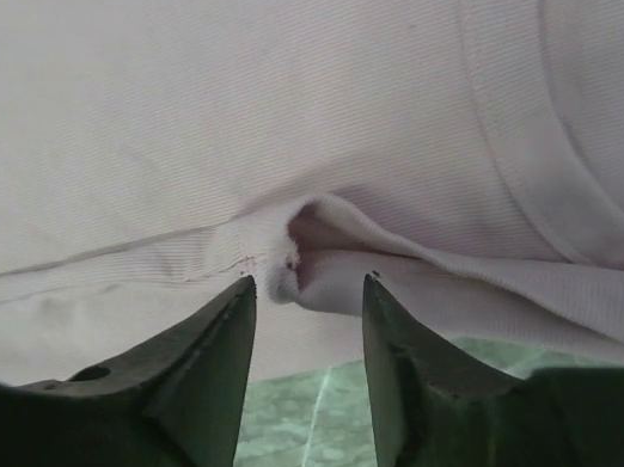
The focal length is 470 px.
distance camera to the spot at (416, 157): 6.9 inches
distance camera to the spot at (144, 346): 3.7 inches
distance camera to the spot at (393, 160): 7.0 inches
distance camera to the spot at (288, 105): 7.1 inches
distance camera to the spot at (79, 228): 8.5 inches
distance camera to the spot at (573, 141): 6.4 inches
